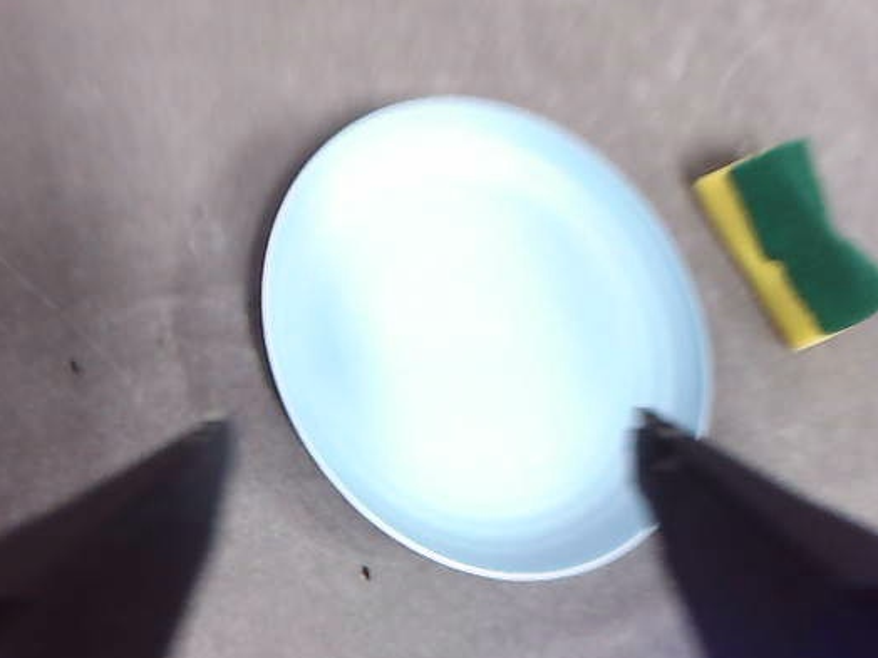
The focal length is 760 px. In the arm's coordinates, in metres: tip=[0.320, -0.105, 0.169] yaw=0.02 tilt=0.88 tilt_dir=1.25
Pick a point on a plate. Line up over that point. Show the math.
Plate: at (480, 332)
Going straight down, the gripper lands at: (265, 548)
Offset right in the image ≈ 0.082 m
Offset up in the image ≈ 0.090 m
Image right, in the arm's axes = (cos(yaw), sin(yaw)) = (cos(0.02), sin(0.02)) = (1.000, 0.020)
Image up, in the arm's axes = (-sin(yaw), cos(yaw)) = (-0.020, 1.000)
Move = offset right · image right + offset up · image up = 0.082 · (1.000, 0.020) + 0.090 · (-0.020, 1.000) = (0.080, 0.092) m
Target = tip + move = (0.320, -0.105) + (0.080, 0.092) = (0.400, -0.013) m
Length of the move = √(0.080² + 0.092²) = 0.122 m
Lined up to begin with (within 0.02 m)? 0.122 ≥ 0.02, so no
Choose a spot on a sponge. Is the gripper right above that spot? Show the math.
Sponge: at (801, 240)
Going straight down, the gripper lands at: (265, 548)
Offset right in the image ≈ 0.259 m
Offset up in the image ≈ 0.161 m
Image right, in the arm's axes = (cos(yaw), sin(yaw)) = (cos(0.02), sin(0.02)) = (1.000, 0.020)
Image up, in the arm's axes = (-sin(yaw), cos(yaw)) = (-0.020, 1.000)
Move = offset right · image right + offset up · image up = 0.259 · (1.000, 0.020) + 0.161 · (-0.020, 1.000) = (0.256, 0.166) m
Target = tip + move = (0.320, -0.105) + (0.256, 0.166) = (0.576, 0.061) m
Length of the move = √(0.256² + 0.166²) = 0.305 m
Lined up (within 0.02 m)? 0.305 ≥ 0.02, so no
